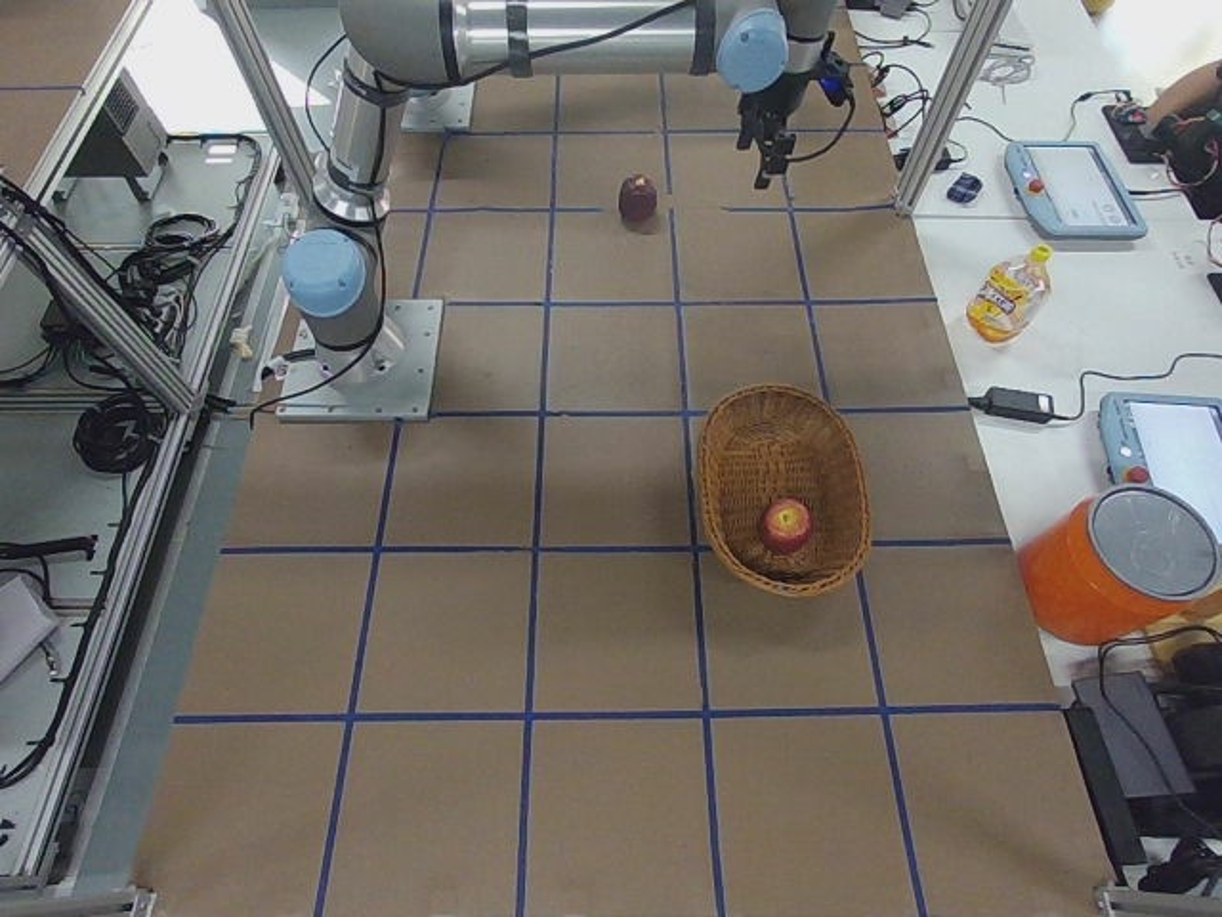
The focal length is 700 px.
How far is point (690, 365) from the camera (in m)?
1.23
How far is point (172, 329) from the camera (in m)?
2.07
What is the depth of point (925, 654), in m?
0.98
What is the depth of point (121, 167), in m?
2.25
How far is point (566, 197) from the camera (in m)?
1.44
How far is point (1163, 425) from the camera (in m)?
1.22
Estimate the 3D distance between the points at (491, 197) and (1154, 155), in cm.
148.0
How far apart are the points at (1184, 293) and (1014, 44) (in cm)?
80.8
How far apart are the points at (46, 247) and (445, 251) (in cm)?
86.8
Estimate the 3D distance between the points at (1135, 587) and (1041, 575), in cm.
12.7
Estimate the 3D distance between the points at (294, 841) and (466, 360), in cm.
75.4
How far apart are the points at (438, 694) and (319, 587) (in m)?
0.24
